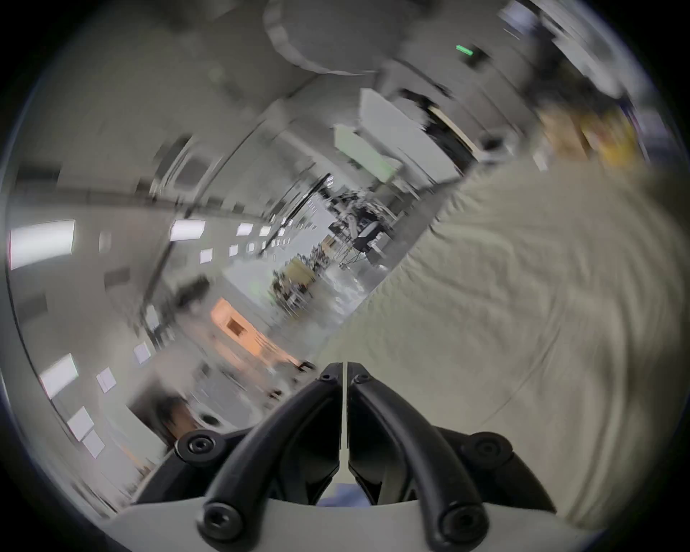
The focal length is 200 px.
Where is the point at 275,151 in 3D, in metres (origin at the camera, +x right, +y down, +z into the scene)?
(-2.358, -4.258, 5.792)

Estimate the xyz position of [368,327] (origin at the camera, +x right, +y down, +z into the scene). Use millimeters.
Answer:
(86, 187, 747)

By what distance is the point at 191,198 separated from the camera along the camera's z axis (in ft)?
9.310

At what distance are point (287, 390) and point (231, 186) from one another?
7042 millimetres

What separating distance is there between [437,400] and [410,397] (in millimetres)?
69

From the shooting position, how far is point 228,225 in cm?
621.1

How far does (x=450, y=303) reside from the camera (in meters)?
0.472

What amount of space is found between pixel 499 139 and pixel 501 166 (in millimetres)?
133

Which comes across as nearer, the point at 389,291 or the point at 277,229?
the point at 389,291

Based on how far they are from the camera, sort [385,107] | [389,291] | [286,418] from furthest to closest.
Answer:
[385,107] > [389,291] > [286,418]

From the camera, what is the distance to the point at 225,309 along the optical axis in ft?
21.079

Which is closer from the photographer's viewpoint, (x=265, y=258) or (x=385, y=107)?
(x=385, y=107)

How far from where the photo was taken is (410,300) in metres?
0.643

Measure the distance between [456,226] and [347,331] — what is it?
628mm

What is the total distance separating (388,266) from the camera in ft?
8.846

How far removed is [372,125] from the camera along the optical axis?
2.803 m

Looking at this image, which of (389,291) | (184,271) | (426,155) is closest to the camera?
(389,291)

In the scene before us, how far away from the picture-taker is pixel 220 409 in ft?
5.479

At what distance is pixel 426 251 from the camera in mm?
800

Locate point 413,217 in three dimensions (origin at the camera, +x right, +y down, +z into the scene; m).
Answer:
(1.163, -1.017, 3.262)

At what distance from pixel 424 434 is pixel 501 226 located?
63.0 cm

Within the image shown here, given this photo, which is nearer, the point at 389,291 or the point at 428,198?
the point at 389,291

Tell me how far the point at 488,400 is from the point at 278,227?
7.282 metres
